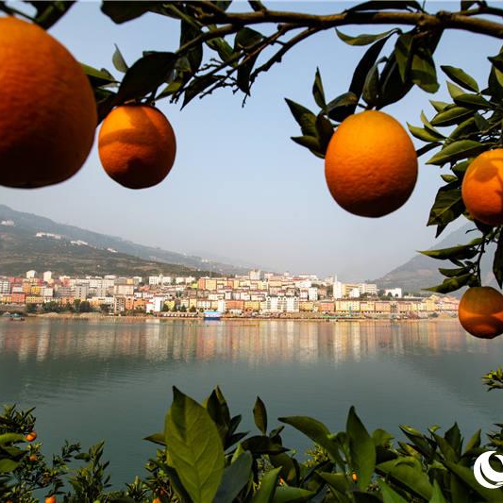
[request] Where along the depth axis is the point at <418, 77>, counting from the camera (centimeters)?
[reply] approx. 33.2 cm
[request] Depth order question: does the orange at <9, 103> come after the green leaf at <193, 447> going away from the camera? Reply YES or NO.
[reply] NO
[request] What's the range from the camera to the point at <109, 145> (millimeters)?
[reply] approx. 340 mm
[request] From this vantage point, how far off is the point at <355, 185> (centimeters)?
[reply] approx. 29.8 cm
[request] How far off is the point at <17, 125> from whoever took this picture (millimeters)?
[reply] approx. 210 mm
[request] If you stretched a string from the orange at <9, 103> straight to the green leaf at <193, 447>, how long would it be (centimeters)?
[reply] approx. 23.9 cm
